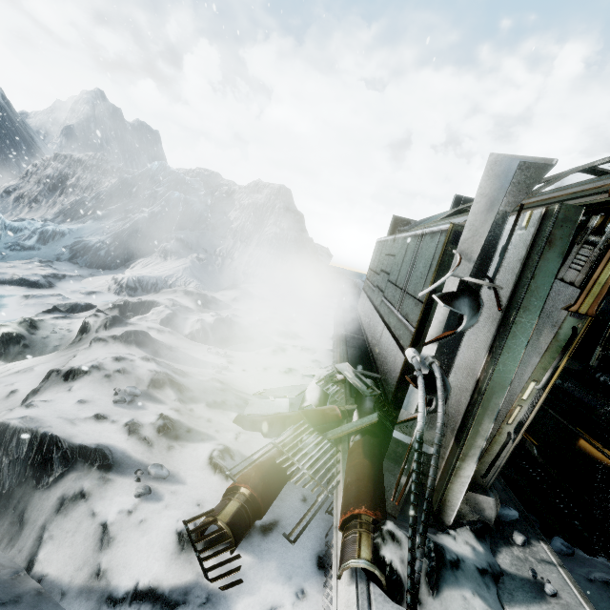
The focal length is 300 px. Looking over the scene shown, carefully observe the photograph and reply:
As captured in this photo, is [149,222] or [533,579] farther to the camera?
[149,222]

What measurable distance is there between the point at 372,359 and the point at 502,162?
5065 millimetres

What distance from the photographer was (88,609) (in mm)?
1883

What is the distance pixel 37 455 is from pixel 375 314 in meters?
6.29

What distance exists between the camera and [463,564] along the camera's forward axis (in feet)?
7.20

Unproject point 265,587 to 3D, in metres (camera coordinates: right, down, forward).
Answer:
(-0.26, 1.89, 2.04)

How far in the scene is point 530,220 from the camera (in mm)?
2418

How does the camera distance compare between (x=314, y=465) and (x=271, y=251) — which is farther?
(x=271, y=251)

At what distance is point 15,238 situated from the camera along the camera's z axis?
1116 cm

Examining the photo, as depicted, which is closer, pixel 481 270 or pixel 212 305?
pixel 481 270

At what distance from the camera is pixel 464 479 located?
2.51 metres

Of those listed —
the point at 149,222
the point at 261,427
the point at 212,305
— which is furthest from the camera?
the point at 149,222

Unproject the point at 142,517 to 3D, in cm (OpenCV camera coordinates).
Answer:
(-121, 158, 227)

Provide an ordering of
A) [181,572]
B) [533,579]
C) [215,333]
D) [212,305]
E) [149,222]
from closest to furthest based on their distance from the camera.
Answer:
[181,572] → [533,579] → [215,333] → [212,305] → [149,222]

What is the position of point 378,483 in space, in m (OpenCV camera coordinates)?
(0.64, 1.56, 2.66)

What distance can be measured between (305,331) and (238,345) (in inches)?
84.2

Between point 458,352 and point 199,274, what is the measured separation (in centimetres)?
1109

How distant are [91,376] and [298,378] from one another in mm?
2949

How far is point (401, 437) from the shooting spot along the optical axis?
219 cm

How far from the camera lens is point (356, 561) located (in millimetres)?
1954

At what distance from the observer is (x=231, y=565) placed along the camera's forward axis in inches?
84.0

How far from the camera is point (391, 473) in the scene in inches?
116

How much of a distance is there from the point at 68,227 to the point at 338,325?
1222cm
